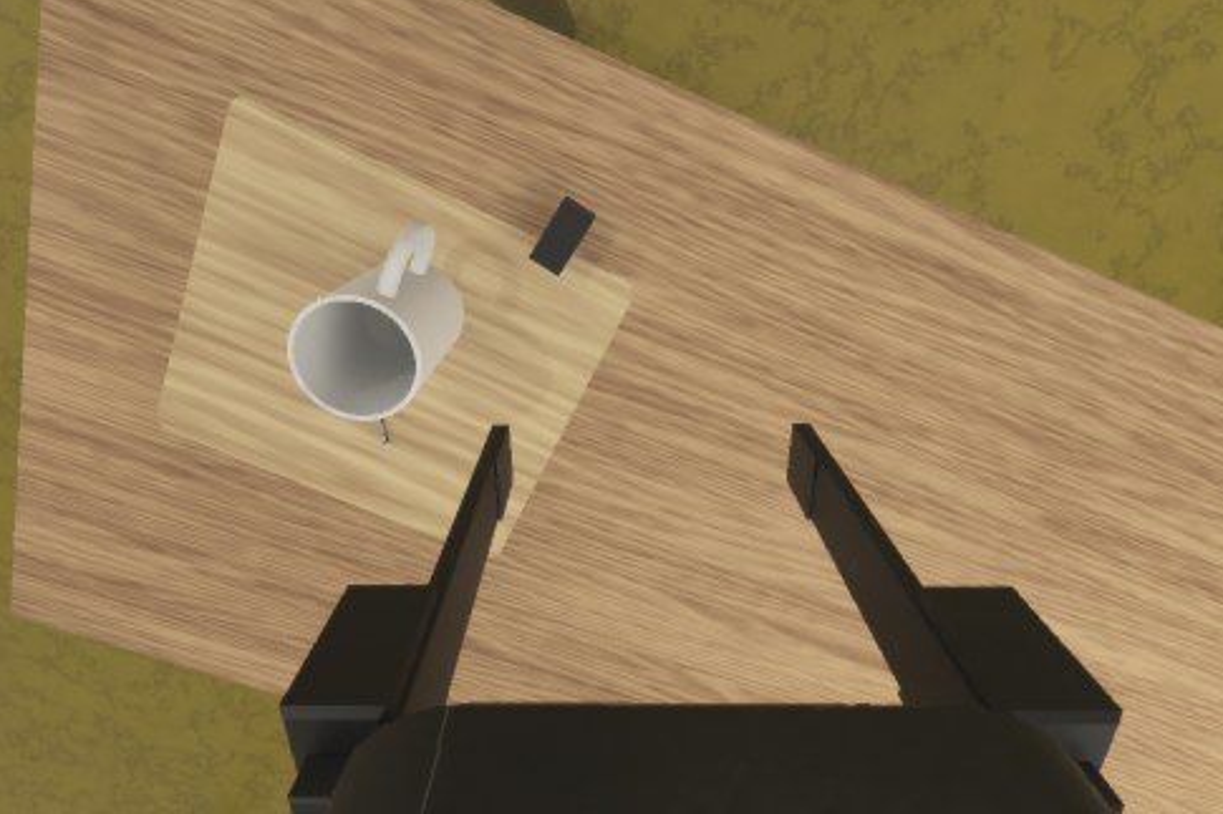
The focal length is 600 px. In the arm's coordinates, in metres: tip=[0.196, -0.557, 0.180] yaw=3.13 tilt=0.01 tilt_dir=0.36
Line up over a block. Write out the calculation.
Block: at (563, 235)
Going straight down, the gripper lands at: (629, 260)
Offset right in the picture ≈ -0.040 m
Offset up in the picture ≈ 0.020 m
Picture right, in the arm's axes = (cos(yaw), sin(yaw)) = (cos(3.13), sin(3.13)) = (-1.000, 0.012)
Picture up, in the arm's axes = (-sin(yaw), cos(yaw)) = (-0.012, -1.000)
Move = offset right * picture right + offset up * picture up = -0.040 * (-1.000, 0.012) + 0.020 * (-0.012, -1.000) = (0.040, -0.020) m
New position = tip + move = (0.196, -0.557) + (0.040, -0.020) = (0.236, -0.577) m
Distance to move = sqrt(0.040^2 + (-0.020)^2) = 0.045 m
Lined up already (within 0.02 m)? 0.045 >= 0.02, so no
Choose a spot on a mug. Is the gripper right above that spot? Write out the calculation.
Mug: at (366, 343)
Going straight down, the gripper lands at: (629, 260)
Offset right in the picture ≈ -0.172 m
Offset up in the picture ≈ -0.051 m
Picture right, in the arm's axes = (cos(yaw), sin(yaw)) = (cos(3.13), sin(3.13)) = (-1.000, 0.012)
Picture up, in the arm's axes = (-sin(yaw), cos(yaw)) = (-0.012, -1.000)
Move = offset right * picture right + offset up * picture up = -0.172 * (-1.000, 0.012) + (-0.051) * (-0.012, -1.000) = (0.173, 0.049) m
New position = tip + move = (0.196, -0.557) + (0.173, 0.049) = (0.369, -0.508) m
Distance to move = sqrt(0.173^2 + 0.049^2) = 0.180 m
Lined up (within 0.02 m)? 0.180 >= 0.02, so no
